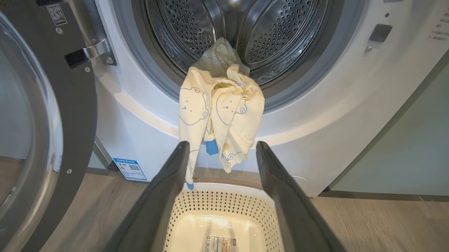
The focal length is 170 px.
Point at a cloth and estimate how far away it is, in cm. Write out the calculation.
Pixel: (222, 100)
Opposite edges: (179, 112), (262, 114)
Size in the image = sqrt((262 - 179)^2 + (114 - 112)^2) = 83 px
Physical size ≈ 15.2 cm
Depth = focal length * physical size / size in the image = 170 * 15.2 / 83 = 31.1 cm
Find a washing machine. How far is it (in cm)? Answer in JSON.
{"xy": [340, 56], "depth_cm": 24.7}
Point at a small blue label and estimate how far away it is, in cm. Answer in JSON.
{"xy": [128, 166], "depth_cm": 48.7}
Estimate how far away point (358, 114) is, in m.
0.29
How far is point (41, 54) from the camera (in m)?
0.18
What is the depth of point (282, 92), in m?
0.30
